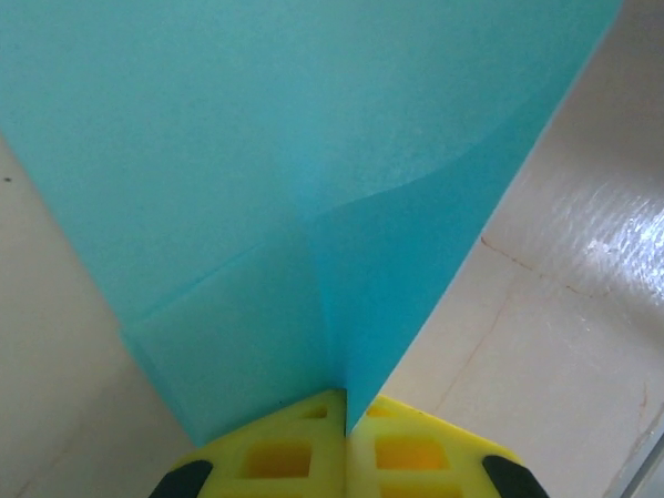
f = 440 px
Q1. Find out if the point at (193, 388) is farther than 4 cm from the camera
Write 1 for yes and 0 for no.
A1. 1

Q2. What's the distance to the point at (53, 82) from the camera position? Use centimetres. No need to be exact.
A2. Its depth is about 7 cm.

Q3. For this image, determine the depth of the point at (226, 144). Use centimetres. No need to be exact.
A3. Roughly 7 cm from the viewpoint.

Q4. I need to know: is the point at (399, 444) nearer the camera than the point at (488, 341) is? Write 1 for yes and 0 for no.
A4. 1

